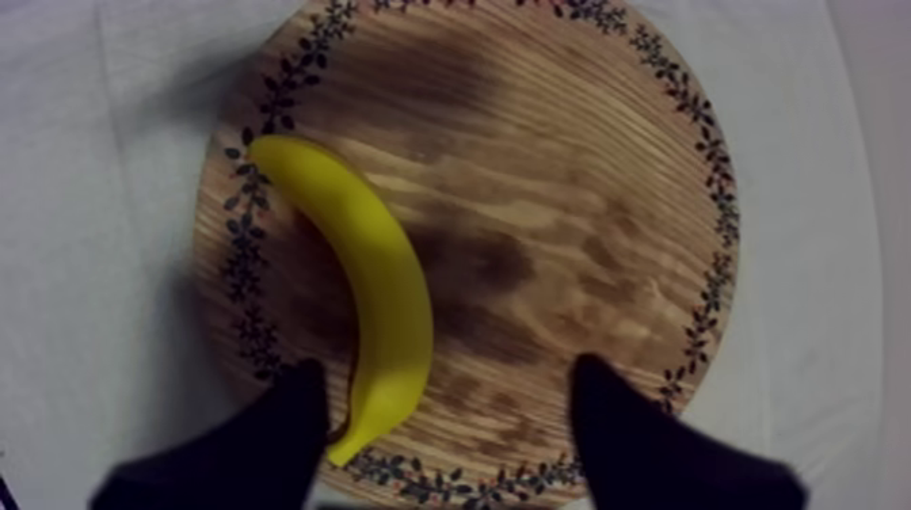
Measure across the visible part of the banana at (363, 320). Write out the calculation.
Physical size ~ 12.4 cm
Edge pixels: (319, 147), (392, 428)
Apparent size = sqrt((392 - 319)**2 + (428 - 147)**2) = 290 px
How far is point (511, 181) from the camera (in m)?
0.259
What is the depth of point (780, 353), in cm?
33.8
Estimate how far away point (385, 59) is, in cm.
23.2
